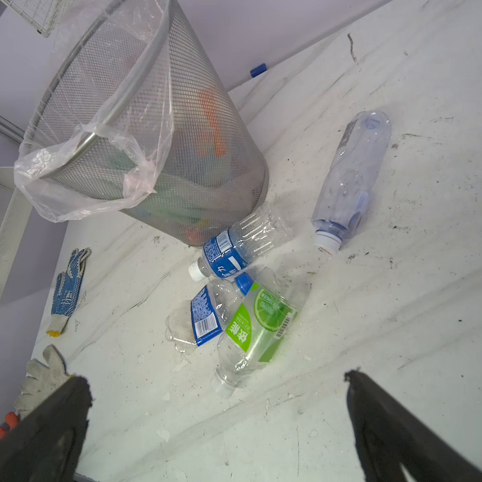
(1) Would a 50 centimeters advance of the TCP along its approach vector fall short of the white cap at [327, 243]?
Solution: Nope
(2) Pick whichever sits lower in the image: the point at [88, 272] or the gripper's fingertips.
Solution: The gripper's fingertips
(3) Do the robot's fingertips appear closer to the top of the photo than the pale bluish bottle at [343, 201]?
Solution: Nope
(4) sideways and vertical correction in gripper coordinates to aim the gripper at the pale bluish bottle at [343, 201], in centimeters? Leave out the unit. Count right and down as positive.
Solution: +16.4, +3.1
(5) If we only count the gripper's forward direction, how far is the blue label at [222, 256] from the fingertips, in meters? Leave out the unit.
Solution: 0.276
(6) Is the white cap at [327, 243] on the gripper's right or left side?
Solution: right
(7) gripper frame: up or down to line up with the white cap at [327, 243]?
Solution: down
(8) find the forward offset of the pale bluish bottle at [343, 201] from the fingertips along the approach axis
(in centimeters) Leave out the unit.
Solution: 25.2
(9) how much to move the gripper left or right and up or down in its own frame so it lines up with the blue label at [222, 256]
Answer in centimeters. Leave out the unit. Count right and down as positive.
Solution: +1.7, +11.9
